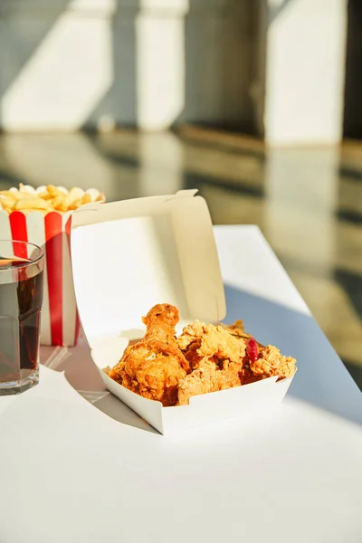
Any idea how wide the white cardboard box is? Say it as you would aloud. seventeen centimetres
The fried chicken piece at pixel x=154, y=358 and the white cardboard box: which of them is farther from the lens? the white cardboard box
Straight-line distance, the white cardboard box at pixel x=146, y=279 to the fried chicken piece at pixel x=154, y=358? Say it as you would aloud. eighteen centimetres
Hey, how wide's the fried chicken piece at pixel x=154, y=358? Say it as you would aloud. six centimetres
